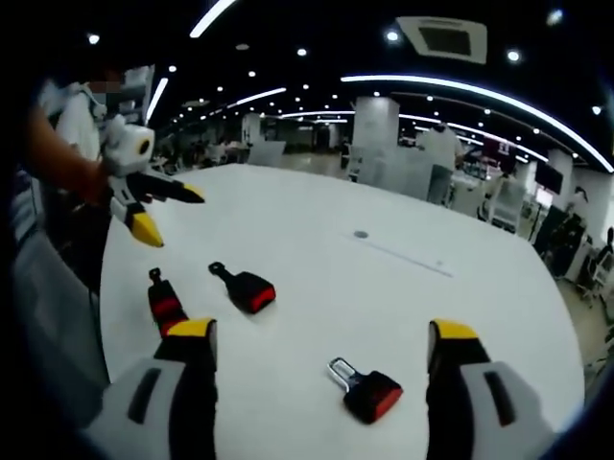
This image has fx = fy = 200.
I need to know which is nearer the camera, the surface at (268, 133) or the surface at (192, 310).
A) the surface at (268, 133) B) the surface at (192, 310)
=> B
What depth would a depth sensor at the camera report for the surface at (351, 248)?
A) 656 mm B) 457 mm
=> B
Measure the surface at (351, 248) to the surface at (389, 151), straight line.
A) 576 mm B) 167 mm C) 1069 mm D) 310 mm
=> C
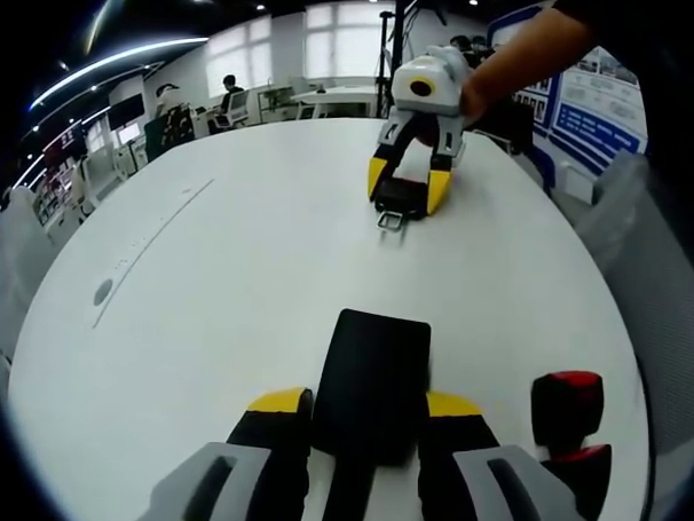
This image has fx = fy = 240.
I need to know which is nearer the camera, the surface at (178, 269) or the surface at (325, 81).
A) the surface at (178, 269) B) the surface at (325, 81)
=> A
What depth would a depth sensor at the camera report for the surface at (334, 157)?
A) 136 mm B) 378 mm C) 191 mm D) 269 mm
=> B
Measure the surface at (188, 340) to the surface at (178, 269), straight line.
A) 91 mm B) 143 mm C) 225 mm D) 58 mm
=> A
